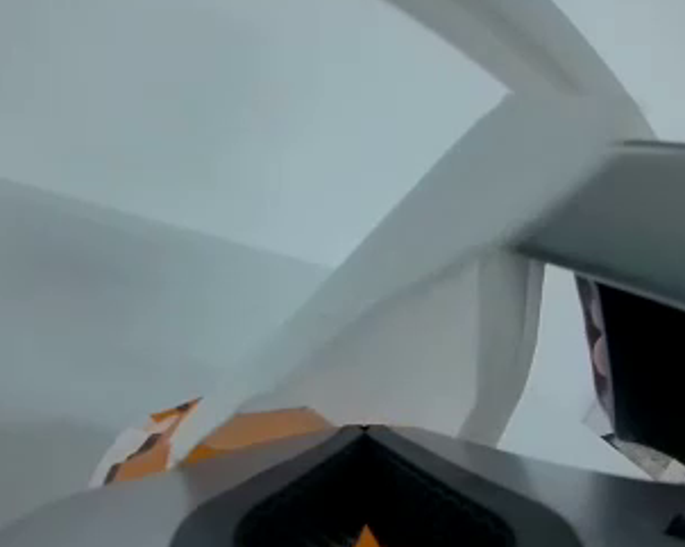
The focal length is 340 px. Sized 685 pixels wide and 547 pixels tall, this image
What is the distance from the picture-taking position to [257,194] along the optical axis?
0.697 metres

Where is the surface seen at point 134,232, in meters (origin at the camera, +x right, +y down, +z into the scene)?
(-0.389, -0.074, 0.588)

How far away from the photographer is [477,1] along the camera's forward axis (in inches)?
26.82

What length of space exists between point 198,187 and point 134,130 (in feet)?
0.539

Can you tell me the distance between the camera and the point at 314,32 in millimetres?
613

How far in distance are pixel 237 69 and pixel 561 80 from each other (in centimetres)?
94.4

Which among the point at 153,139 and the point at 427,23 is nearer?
the point at 153,139

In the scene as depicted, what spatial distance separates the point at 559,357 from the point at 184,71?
1.689 meters

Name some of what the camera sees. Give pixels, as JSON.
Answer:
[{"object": "orange box", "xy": [234, 430]}]

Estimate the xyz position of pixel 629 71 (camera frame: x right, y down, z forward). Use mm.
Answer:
(883, -625, 761)

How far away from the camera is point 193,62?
0.559m

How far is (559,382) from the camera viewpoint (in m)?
1.443

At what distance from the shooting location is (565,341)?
133.9cm

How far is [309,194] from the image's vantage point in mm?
736

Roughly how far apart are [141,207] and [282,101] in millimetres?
353

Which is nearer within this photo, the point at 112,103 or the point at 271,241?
the point at 112,103

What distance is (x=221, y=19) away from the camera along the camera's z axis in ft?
1.788

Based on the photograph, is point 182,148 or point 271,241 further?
point 271,241
